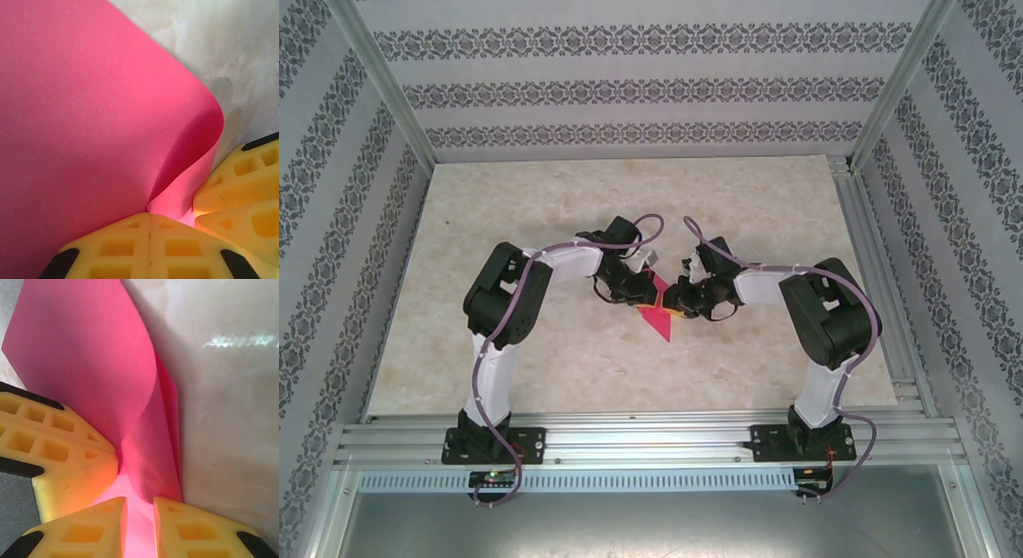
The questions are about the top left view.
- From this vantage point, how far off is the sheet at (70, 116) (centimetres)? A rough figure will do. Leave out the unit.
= 6
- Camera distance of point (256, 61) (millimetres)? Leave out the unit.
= 106
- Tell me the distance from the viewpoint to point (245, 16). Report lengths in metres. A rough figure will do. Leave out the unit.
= 0.09
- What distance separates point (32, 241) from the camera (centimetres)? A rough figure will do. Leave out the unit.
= 6
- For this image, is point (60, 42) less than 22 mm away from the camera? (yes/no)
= no
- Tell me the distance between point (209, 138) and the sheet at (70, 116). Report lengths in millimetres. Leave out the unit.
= 62
